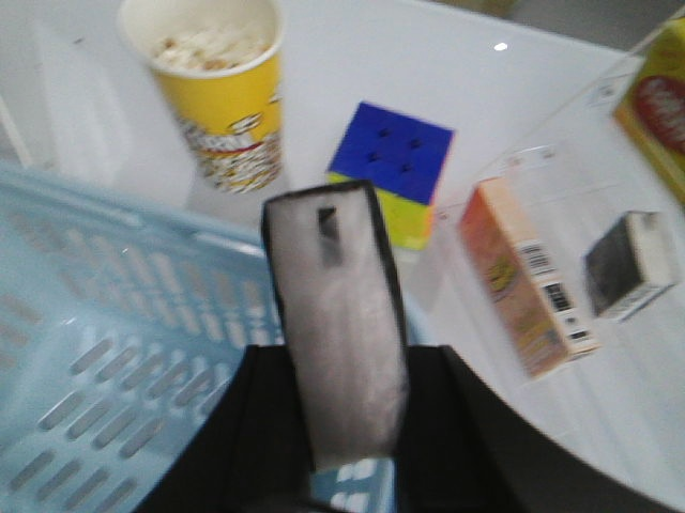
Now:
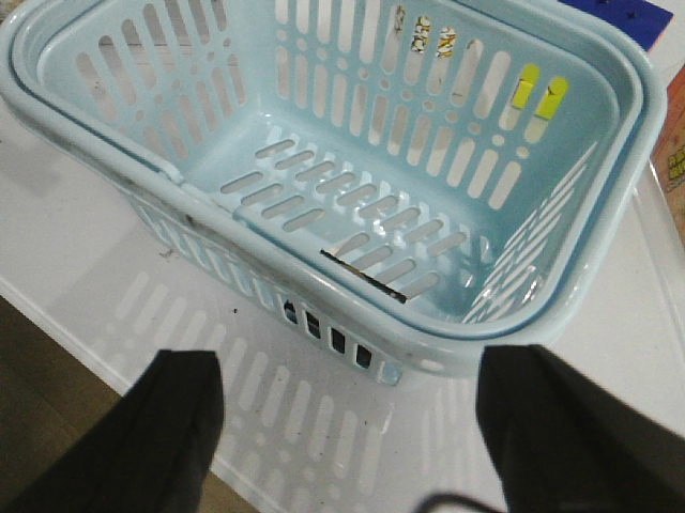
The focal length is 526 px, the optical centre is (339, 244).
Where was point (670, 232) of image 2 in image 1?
[504, 337]
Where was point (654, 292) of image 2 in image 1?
hidden
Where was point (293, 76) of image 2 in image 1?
[87, 287]
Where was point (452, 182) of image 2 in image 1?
hidden
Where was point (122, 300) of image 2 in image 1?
out of view
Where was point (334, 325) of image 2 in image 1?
out of view
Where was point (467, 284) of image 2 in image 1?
hidden
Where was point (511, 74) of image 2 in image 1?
hidden
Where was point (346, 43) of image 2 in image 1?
[126, 267]
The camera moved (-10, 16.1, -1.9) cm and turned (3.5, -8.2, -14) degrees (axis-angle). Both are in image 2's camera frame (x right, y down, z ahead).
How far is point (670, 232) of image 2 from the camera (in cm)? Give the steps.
Same point in image 1: (504, 337)
Lens distortion: small
Without the rotation = (504, 337) rotated by (-3.5, 8.2, 14) degrees = (560, 426)
Disparity in y = 426 − 232 = 194 px
Pixels from centre = 426 − 244 = 182 px
Depth = (focal length × move down − pixels from centre × move ahead) ÷ disparity = (526 × 16.1 − 182 × (-1.9)) ÷ 194 = (8468.6 − (-345.8)) ÷ 194 = 8814.4 ÷ 194 = 45.4 cm
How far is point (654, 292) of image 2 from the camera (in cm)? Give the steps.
Same point in image 1: hidden, so can't triangulate
Depth by eye ≈ 42.5 cm
